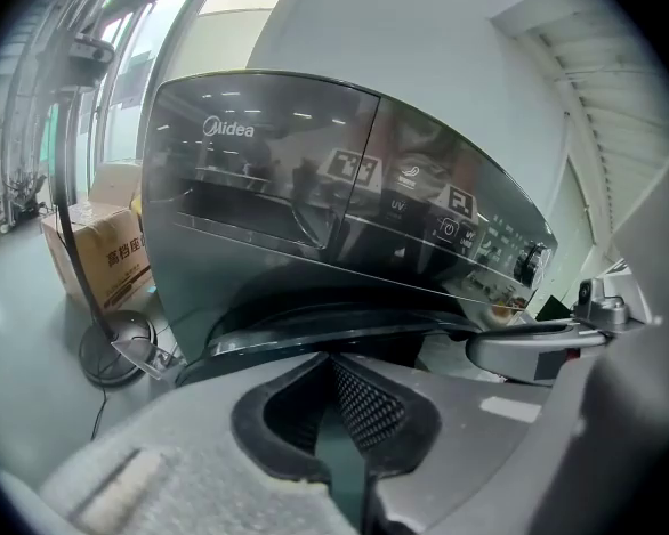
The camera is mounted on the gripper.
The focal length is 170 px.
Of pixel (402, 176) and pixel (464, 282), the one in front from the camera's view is pixel (402, 176).
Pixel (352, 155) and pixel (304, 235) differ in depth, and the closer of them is pixel (352, 155).
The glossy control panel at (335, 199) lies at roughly 12.2 centimeters from the camera.
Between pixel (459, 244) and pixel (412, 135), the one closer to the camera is pixel (412, 135).
